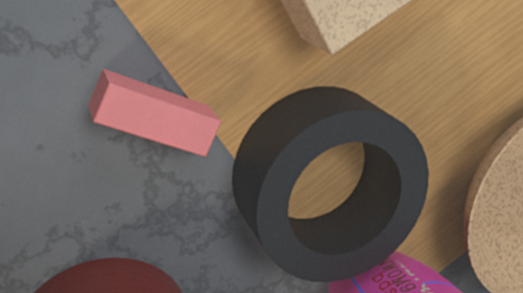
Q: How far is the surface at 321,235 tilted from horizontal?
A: ~90°.
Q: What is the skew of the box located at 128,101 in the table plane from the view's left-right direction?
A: ~26°.
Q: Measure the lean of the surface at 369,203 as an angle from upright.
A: ~0°.
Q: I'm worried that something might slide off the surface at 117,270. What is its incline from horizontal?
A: ~88°.
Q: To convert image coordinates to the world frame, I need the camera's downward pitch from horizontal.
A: ~60°.
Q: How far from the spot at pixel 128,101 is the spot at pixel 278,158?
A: ~8.9 cm.
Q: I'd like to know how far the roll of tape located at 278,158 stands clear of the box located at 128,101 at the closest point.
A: ~3.0 cm.
